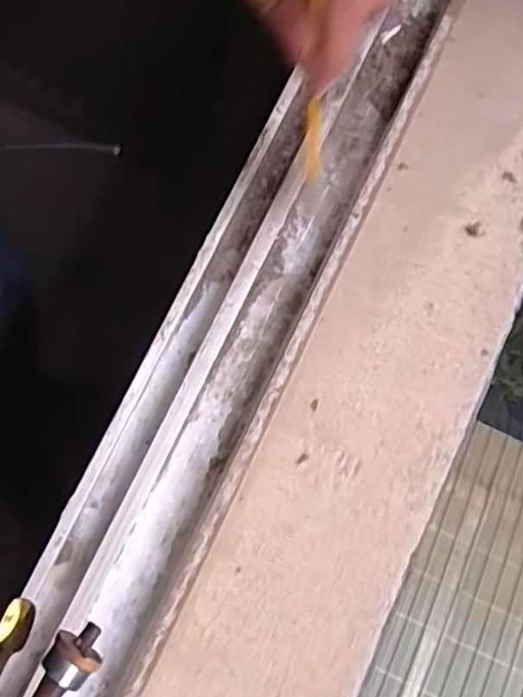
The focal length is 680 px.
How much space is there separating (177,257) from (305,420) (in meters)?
1.05

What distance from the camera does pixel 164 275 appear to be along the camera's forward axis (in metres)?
1.43

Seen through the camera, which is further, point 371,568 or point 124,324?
point 124,324

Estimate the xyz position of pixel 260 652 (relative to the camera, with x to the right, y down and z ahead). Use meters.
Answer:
(-0.001, 0.176, 0.388)

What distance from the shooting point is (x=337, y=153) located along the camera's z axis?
43.4 cm

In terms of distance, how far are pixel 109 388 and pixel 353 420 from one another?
101.1 cm

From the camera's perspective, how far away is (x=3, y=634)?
280 millimetres

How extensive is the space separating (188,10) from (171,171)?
306mm

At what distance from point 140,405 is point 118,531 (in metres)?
0.07

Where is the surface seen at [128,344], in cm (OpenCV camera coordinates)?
(-28.2, -0.8, 139.9)

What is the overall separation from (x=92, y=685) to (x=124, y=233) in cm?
117.3

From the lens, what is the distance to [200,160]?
136.6 cm

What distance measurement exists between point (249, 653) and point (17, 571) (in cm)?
91.9

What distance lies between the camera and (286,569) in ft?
1.32

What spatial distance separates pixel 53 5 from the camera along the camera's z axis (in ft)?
3.97

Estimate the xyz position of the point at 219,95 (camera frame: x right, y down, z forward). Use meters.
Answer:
(-0.084, -0.475, 1.285)

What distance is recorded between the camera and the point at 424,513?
423mm

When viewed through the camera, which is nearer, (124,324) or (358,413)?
(358,413)

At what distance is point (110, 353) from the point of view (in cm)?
138.7

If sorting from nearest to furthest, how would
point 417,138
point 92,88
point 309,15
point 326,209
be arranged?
point 309,15 → point 326,209 → point 417,138 → point 92,88

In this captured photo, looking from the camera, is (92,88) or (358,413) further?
(92,88)

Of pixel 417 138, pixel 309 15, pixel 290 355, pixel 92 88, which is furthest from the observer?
pixel 92 88

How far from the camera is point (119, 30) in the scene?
4.054 ft
